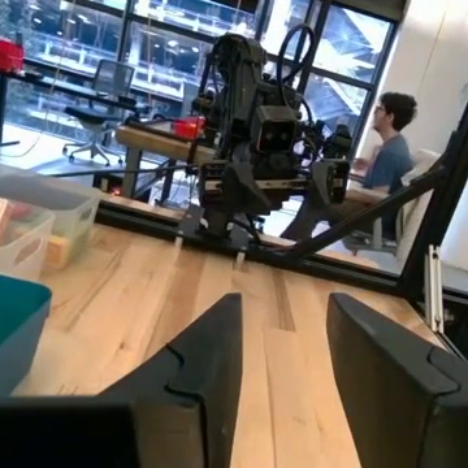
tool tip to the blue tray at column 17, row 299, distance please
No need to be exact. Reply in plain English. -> Looks like 31 cm.
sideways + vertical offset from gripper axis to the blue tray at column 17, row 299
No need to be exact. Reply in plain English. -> The gripper should go 20 cm to the left and 11 cm down.
